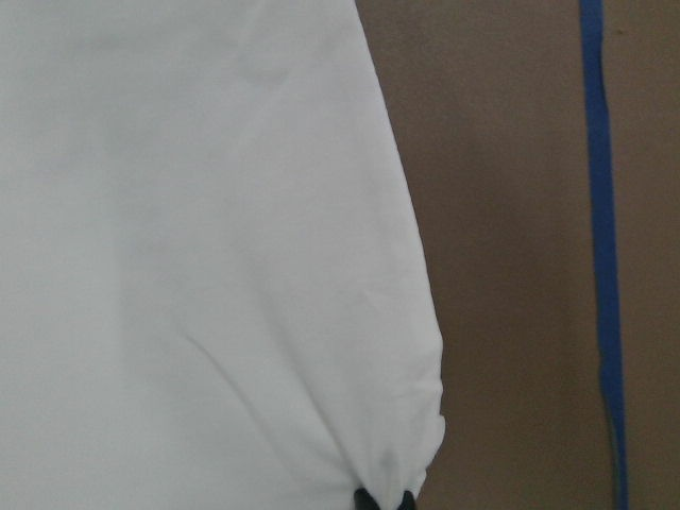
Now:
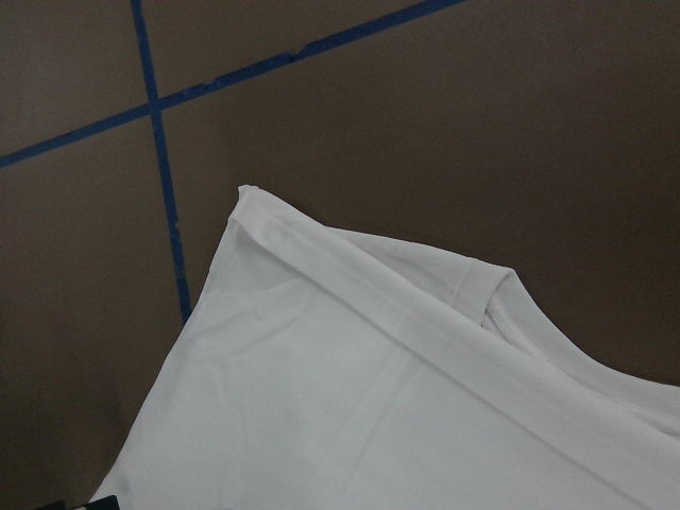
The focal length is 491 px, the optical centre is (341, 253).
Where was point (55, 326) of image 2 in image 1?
out of view
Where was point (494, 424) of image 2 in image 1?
out of view
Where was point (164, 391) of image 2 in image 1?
out of view
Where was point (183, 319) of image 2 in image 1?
out of view
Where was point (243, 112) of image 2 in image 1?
out of view
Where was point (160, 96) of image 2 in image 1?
out of view
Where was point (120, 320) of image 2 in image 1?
out of view
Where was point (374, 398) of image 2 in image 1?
out of view
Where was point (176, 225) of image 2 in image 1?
out of view
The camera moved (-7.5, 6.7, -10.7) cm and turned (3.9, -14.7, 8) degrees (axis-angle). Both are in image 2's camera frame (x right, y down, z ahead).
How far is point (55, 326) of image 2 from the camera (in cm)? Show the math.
In image 1: out of view, so can't triangulate
Depth by eye ≈ 42.5 cm
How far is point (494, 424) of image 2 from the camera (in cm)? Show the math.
In image 1: out of view, so can't triangulate
Depth by eye ≈ 31.6 cm
